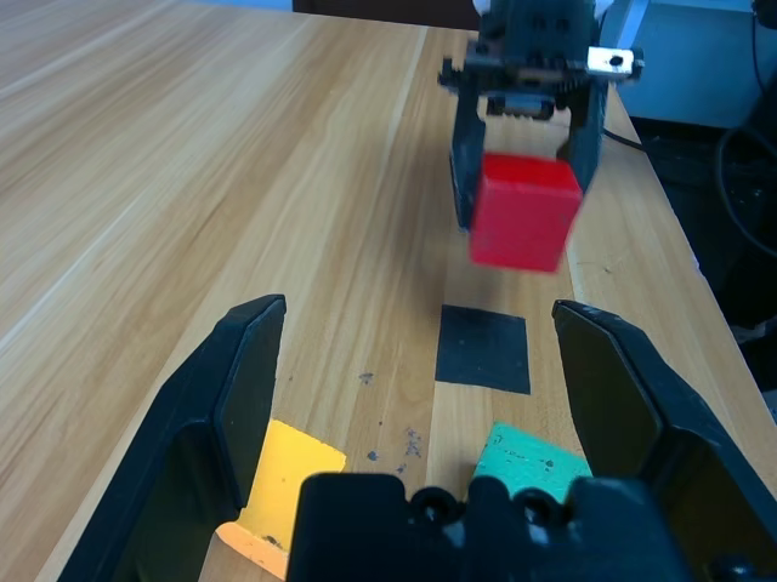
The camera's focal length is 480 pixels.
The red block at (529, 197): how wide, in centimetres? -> approximately 4.3cm
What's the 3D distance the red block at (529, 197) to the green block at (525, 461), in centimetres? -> approximately 11.1cm
